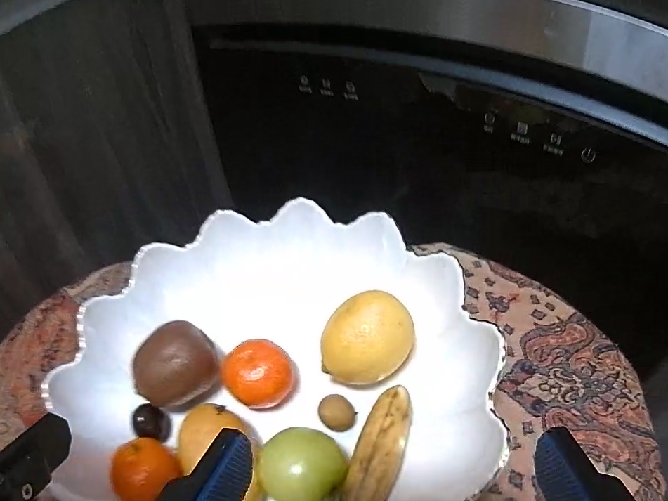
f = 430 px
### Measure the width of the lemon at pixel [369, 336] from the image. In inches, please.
about 2.4in

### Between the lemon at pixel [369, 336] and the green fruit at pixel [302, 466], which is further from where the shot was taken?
the lemon

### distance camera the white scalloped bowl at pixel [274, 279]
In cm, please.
about 31.4cm

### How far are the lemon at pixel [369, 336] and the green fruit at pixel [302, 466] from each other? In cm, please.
about 8.5cm

